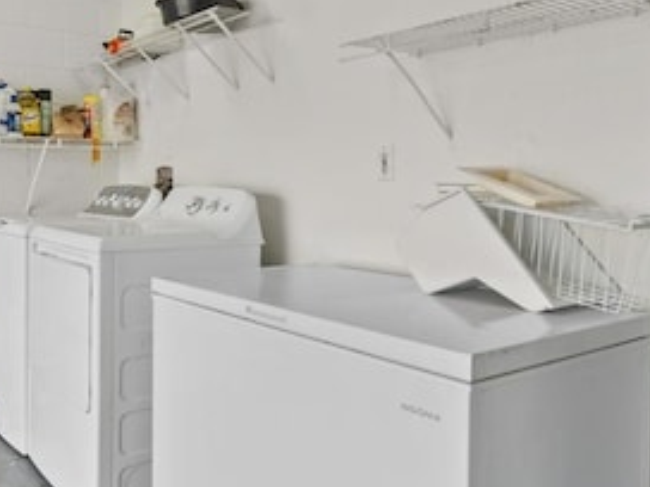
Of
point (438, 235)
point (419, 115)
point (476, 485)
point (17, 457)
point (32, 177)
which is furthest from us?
point (32, 177)

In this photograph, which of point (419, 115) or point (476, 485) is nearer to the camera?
point (476, 485)

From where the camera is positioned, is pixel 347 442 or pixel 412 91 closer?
pixel 347 442

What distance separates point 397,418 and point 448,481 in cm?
13

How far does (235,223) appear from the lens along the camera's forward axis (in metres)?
2.45

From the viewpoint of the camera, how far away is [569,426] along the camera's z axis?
138 centimetres

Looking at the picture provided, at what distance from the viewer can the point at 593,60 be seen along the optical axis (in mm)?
1699

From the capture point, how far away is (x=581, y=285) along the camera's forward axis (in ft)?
5.81

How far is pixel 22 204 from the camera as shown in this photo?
3359 mm

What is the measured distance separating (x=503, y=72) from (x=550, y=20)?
191 millimetres

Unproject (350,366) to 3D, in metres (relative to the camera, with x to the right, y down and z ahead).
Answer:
(0.04, 0.23, 1.36)

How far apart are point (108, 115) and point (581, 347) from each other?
279 centimetres

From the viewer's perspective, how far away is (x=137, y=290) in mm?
2156

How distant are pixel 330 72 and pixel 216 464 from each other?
1.35 metres

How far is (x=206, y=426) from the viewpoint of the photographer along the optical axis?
173 centimetres

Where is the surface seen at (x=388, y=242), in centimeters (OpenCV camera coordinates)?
(19, -1, 223)

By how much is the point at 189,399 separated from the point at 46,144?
6.94ft

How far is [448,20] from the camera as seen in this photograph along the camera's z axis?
1787mm

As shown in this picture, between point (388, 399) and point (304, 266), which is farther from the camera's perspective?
point (304, 266)

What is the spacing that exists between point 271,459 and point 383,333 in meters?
0.46

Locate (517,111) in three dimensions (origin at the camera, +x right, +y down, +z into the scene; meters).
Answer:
(0.50, -0.36, 1.86)

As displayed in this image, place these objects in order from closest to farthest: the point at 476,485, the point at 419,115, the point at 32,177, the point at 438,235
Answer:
the point at 476,485, the point at 438,235, the point at 419,115, the point at 32,177

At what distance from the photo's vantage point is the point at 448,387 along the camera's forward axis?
120 cm
